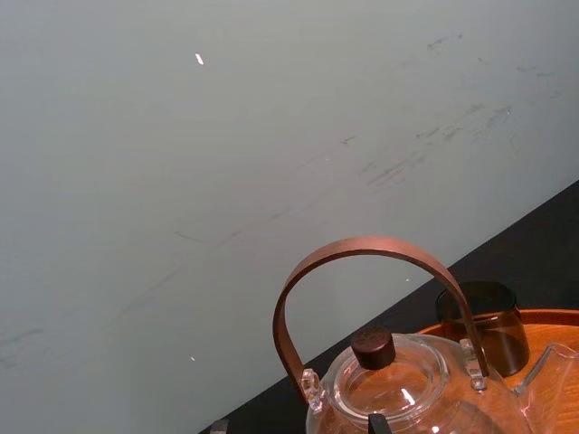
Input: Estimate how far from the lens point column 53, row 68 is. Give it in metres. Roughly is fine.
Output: Roughly 0.34 metres.
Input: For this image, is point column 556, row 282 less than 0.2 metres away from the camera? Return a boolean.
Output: False
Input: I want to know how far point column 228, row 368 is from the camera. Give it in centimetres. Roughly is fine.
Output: Roughly 46 centimetres.
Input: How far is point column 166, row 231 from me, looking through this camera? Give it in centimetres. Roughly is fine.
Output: Roughly 40 centimetres.
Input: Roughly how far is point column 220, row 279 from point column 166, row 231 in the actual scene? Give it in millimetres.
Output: Roughly 86 millimetres.
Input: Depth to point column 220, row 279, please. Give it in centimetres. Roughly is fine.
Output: Roughly 43 centimetres.
